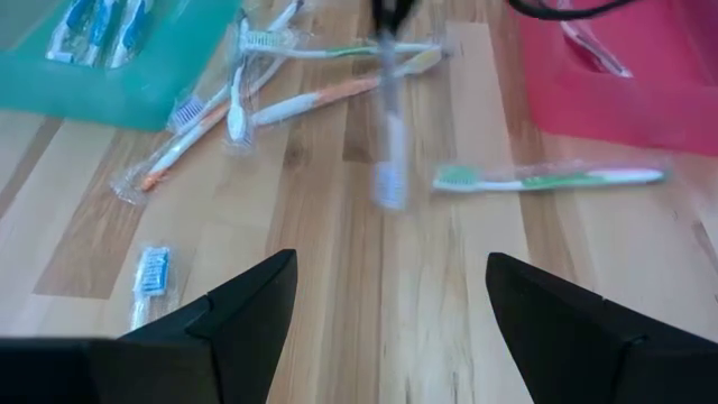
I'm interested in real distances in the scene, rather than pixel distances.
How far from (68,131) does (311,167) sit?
7.48 inches

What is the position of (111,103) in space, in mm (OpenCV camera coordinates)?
(-177, -72, 260)

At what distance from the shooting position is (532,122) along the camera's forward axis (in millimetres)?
302

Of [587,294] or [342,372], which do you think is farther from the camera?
[342,372]

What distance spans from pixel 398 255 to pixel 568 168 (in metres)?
0.153

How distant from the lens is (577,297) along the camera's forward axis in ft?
0.246

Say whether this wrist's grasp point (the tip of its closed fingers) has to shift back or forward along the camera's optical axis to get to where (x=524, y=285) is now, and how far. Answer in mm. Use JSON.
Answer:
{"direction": "back", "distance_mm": 23}

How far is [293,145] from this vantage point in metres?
0.281

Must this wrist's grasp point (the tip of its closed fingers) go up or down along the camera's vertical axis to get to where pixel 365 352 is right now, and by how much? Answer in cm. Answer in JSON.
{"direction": "down", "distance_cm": 6.8}

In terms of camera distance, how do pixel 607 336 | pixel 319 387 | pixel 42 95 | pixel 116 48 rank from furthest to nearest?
pixel 116 48 > pixel 42 95 > pixel 319 387 > pixel 607 336

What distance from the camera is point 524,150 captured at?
0.940 ft

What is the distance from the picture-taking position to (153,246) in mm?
236

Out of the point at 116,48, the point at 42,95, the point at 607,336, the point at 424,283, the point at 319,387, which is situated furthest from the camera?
the point at 116,48

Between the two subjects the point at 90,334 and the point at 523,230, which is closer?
the point at 90,334

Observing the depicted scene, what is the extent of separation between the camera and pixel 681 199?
0.270 metres

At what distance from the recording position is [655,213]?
0.262 metres

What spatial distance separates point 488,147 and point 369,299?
0.154m

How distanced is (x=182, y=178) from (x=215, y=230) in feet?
0.167

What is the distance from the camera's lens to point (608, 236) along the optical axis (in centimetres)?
25.2

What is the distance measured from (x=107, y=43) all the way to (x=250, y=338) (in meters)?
0.354

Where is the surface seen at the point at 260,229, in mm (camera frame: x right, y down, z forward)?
(-65, 17, 245)

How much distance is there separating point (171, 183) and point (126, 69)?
3.13 inches

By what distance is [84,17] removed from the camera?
1.071 feet

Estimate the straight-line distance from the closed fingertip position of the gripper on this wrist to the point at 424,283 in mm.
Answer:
130

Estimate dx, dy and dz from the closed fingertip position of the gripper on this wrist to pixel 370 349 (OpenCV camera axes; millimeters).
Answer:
(-3, 66, 102)

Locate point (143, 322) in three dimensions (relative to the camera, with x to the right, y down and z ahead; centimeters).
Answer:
(-12.6, 6.9, 21.1)
